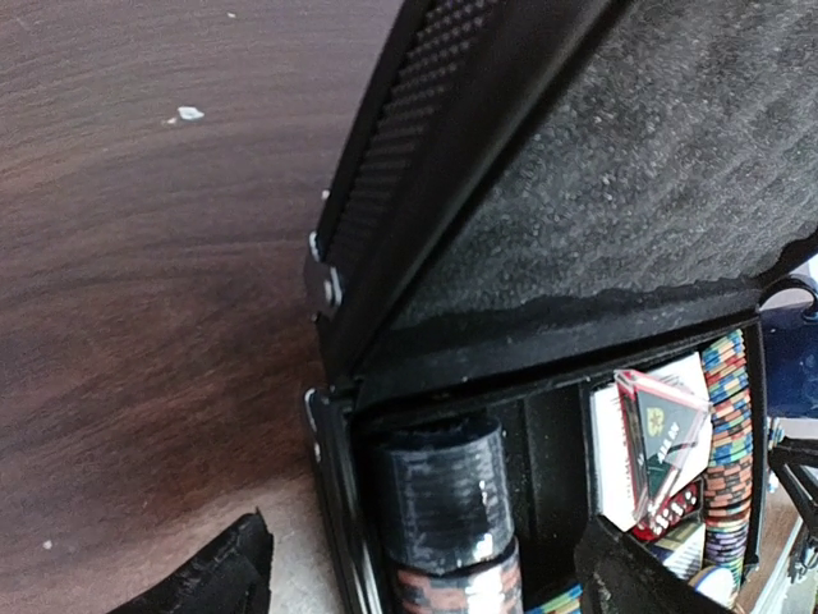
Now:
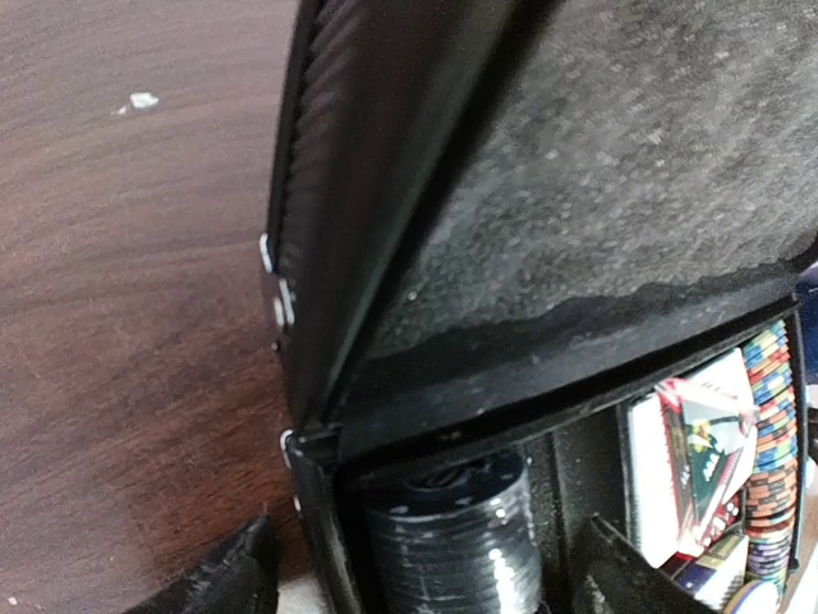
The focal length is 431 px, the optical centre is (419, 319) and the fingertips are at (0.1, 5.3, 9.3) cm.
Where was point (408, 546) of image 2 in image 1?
[405, 481]
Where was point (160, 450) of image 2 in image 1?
[196, 410]
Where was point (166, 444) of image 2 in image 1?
[202, 404]
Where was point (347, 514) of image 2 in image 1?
[357, 458]
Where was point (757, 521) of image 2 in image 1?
[714, 511]
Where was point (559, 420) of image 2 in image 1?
[528, 390]
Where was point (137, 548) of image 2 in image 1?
[169, 494]
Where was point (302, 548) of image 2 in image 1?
[312, 498]
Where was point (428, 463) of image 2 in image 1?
[424, 414]
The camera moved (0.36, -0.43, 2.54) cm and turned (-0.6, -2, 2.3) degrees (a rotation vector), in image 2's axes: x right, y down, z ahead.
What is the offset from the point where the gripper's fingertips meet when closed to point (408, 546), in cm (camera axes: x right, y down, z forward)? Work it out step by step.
Same point in image 1: (405, 481)
Lens distortion: too large to triangulate
Estimated depth: about 7.5 cm
Right of the camera: about -0.2 cm
Down from the camera: about 4.3 cm
From the fingertips = (right, down, depth) - fingertips = (-0.2, 4.3, 7.5) - (0.1, 5.3, 9.3) = (-0.3, -1.0, -1.8) cm
Between the fingers? maybe
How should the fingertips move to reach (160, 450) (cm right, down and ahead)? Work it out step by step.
Same point in image 1: (196, 410)
Lens distortion: too large to triangulate
Estimated depth: about 8.8 cm
Right of the camera: about -6.3 cm
Down from the camera: about 3.2 cm
From the fingertips = (right, down, depth) - fingertips = (-6.3, 3.2, 8.8) - (0.1, 5.3, 9.3) = (-6.4, -2.1, -0.5) cm
Between the fingers? no
